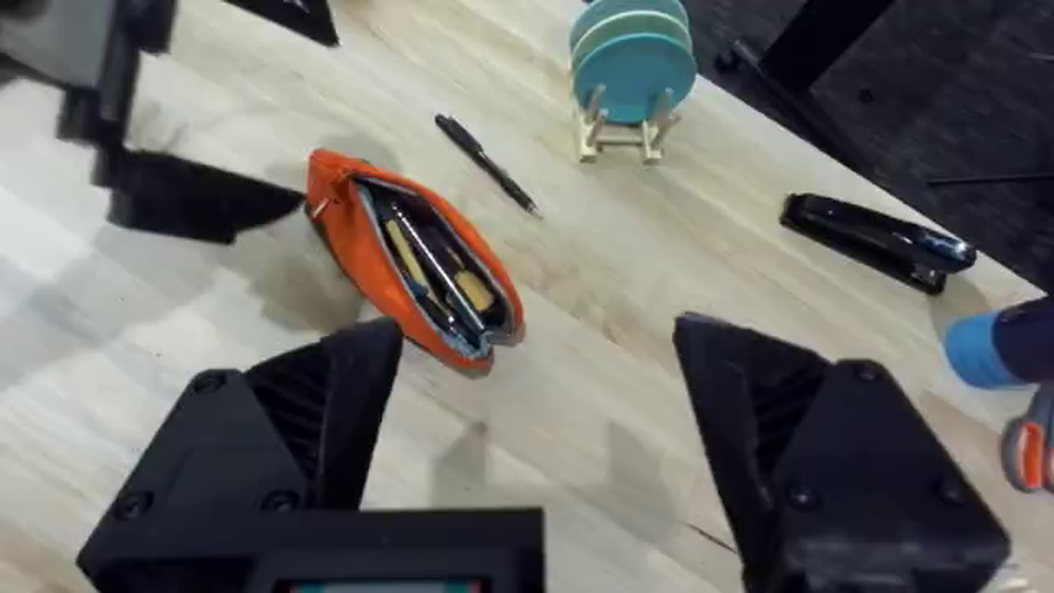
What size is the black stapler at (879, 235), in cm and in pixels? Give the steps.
Physical size ≈ 17.2 cm
Edge pixels: (790, 194), (956, 272)
Apparent size = sqrt((956 - 790)^2 + (272 - 194)^2) = 183 px
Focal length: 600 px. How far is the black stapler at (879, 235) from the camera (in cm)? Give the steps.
Distance = focal length * physical size / apparent size = 600 * 17.2 / 183 = 56.4 cm
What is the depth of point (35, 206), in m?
0.522
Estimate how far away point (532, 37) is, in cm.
64.4
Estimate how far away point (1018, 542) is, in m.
0.568
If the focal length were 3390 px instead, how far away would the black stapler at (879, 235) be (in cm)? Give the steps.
Distance = focal length * physical size / apparent size = 3390 * 17.2 / 183 = 318.6 cm
